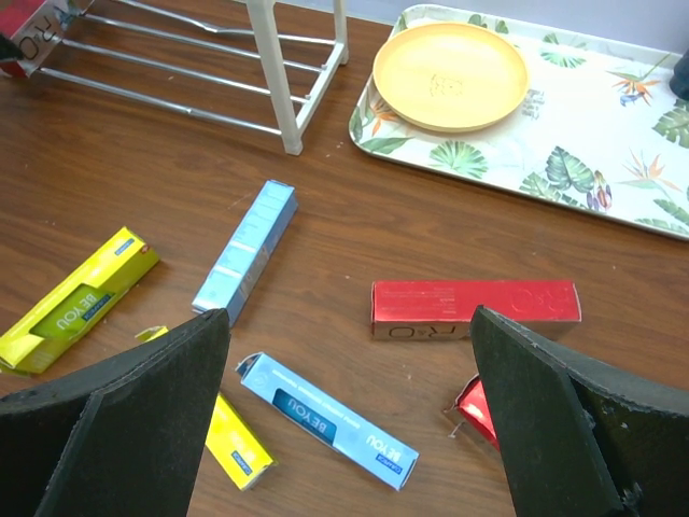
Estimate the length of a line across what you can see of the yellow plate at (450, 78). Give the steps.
True size ~ 19.8 cm
Opposite edges: (374, 77), (528, 77)
Size in the image = 528 - 374 = 154 px
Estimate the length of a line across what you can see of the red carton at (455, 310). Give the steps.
True size ~ 18.8 cm
Opposite edges: (371, 310), (579, 310)
Size in the image = 579 - 371 = 208 px
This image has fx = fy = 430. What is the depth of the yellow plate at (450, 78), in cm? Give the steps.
Distance from the camera = focal length * true size / size in the image = 430 * 19.8 / 154 = 55.3 cm
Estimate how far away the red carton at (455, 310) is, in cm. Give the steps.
Distance from the camera = focal length * true size / size in the image = 430 * 18.8 / 208 = 38.9 cm
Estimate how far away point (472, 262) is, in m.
0.457
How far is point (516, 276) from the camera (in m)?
0.449
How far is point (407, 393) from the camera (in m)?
0.397
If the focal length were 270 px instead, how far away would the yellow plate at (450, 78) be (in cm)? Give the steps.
Distance from the camera = focal length * true size / size in the image = 270 * 19.8 / 154 = 34.7 cm
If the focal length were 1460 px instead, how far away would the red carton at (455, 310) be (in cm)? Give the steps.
Distance from the camera = focal length * true size / size in the image = 1460 * 18.8 / 208 = 132.0 cm
